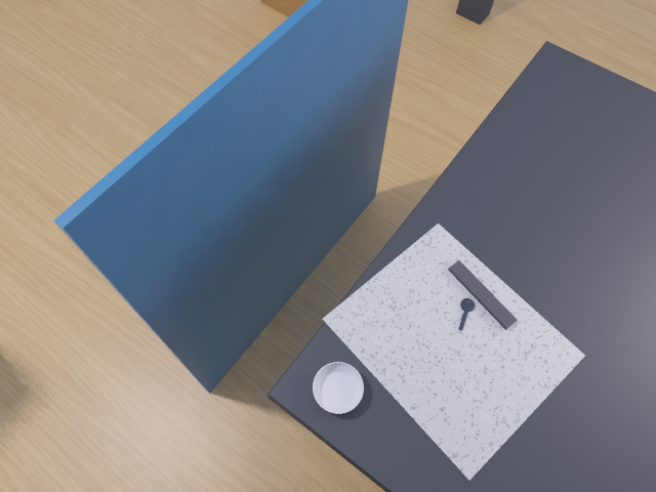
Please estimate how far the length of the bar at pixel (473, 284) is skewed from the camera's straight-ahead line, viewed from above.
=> About 39°
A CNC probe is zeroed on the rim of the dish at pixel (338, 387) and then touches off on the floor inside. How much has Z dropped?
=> About 0.6 in
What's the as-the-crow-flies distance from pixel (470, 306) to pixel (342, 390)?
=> About 9.4 in
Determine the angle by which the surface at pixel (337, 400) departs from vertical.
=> About 90°
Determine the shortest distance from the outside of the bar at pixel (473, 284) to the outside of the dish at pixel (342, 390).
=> About 8.9 in
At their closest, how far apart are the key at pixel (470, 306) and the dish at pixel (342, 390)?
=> About 6.8 in
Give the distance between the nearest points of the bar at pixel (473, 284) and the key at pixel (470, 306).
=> About 0.3 in
